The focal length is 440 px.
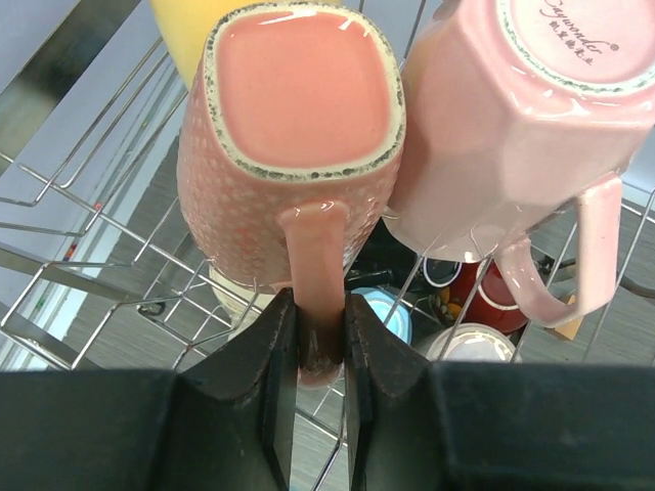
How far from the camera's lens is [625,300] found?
554mm

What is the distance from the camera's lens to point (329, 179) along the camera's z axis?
0.11 metres

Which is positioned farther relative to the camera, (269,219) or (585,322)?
(585,322)

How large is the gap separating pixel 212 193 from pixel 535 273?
0.447ft

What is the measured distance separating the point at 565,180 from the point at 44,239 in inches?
23.54

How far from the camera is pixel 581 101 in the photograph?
0.10 m

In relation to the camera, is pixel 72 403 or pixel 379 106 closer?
pixel 72 403

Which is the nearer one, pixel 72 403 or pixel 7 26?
pixel 72 403

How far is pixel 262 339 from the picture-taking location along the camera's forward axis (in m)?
0.10

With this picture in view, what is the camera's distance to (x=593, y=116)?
0.341ft

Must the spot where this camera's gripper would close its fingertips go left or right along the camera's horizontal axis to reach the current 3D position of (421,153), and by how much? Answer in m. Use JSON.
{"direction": "right", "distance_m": 0.031}

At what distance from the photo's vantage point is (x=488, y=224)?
148 mm

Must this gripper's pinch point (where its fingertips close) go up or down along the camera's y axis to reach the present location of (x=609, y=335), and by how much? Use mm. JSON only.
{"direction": "down", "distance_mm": 92}

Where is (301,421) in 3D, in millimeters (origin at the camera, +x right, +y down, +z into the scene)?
(-30, 204, 507)

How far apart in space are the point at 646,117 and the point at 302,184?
0.08m

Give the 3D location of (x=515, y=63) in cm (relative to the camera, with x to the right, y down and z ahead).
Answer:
(4.5, -4.3, 10.5)

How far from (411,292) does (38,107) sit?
1.063 ft

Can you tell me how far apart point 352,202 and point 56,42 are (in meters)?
0.18

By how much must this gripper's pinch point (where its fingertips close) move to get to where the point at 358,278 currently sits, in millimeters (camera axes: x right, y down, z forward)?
(33, 13, 278)

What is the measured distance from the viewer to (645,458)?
3.0 cm

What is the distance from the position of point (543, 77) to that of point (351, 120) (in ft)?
0.15

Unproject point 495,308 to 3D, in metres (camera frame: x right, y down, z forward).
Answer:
(0.160, 0.060, 0.419)

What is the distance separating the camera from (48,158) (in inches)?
19.60

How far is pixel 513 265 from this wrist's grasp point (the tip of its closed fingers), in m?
0.09

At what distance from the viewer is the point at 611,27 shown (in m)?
0.11

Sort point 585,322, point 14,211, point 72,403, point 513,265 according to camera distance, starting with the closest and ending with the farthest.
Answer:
point 72,403 → point 513,265 → point 14,211 → point 585,322

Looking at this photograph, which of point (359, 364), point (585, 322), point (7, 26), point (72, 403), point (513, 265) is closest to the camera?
point (72, 403)
